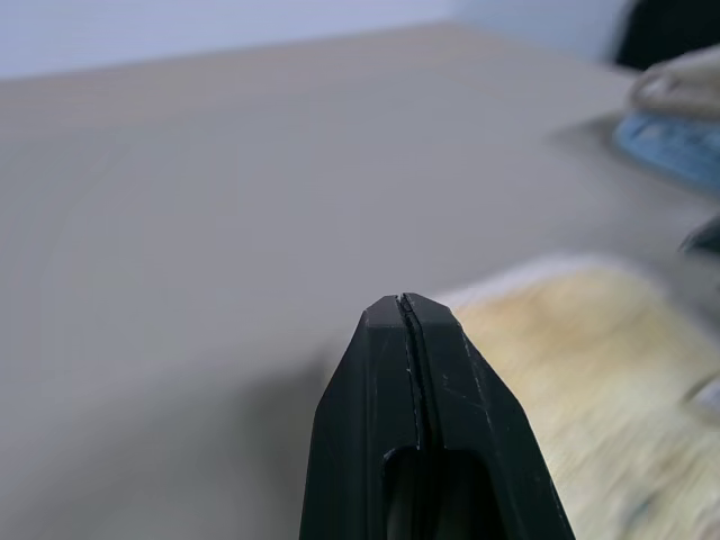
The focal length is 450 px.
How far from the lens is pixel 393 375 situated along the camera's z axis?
67 mm

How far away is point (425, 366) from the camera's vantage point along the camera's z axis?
0.069 meters

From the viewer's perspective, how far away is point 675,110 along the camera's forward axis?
0.376 meters

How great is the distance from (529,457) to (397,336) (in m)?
0.027

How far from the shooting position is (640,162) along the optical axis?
39.9cm

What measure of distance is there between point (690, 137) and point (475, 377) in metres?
0.414

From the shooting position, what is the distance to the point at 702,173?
1.187ft

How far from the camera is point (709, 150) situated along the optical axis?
35.3 cm

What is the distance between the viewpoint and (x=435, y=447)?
5.9cm

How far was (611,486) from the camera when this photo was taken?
0.126 m

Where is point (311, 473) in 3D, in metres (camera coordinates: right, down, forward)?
(-0.006, 0.026, 0.057)

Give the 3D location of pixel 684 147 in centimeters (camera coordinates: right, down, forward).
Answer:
(27.2, -10.5, 36.8)

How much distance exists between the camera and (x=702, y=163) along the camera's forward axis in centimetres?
36.0

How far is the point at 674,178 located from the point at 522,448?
420mm

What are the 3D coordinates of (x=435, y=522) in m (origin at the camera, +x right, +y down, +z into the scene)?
(0.011, 0.036, 0.063)
